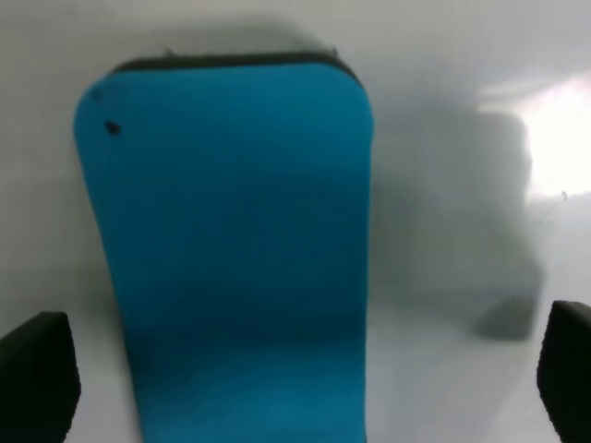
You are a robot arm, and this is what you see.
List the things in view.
Blue rectangular object, pale surface, two dark gripper tips.
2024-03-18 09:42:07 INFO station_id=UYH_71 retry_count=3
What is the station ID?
The station ID is UYH_71.
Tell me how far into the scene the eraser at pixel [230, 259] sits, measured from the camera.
11.0 cm
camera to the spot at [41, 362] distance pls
10.4 cm
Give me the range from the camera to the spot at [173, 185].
10.3 cm
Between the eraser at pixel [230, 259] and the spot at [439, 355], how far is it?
5.4 cm
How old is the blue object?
Can't tell from the photo.
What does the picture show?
A blurry close-up of a blue, rounded rectangular object on a pale, shiny surface, with dark gripper tips at the lower left and right edges.
